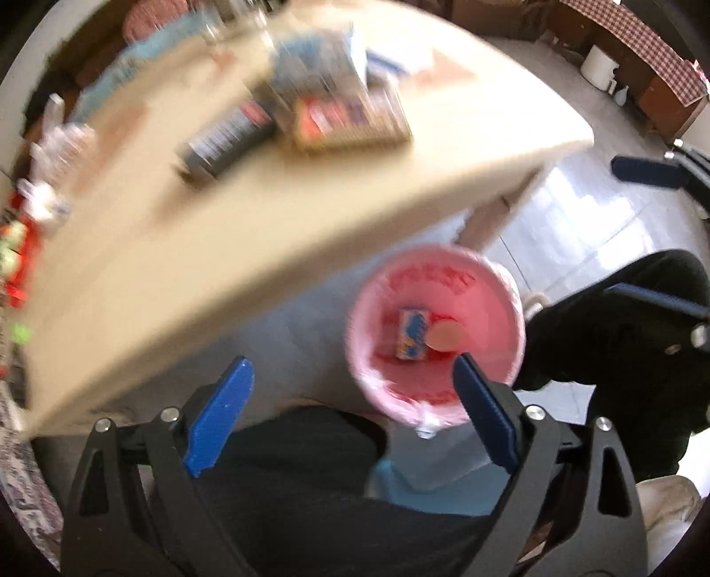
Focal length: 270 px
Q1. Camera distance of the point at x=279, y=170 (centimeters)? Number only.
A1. 21

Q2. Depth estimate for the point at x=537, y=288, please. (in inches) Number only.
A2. 25

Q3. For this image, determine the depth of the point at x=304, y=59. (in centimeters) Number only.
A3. 18

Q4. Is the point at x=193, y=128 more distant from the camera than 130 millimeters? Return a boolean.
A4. True

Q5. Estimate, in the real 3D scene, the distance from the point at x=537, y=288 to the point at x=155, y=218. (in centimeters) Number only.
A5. 81

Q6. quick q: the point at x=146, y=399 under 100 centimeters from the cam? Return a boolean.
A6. True

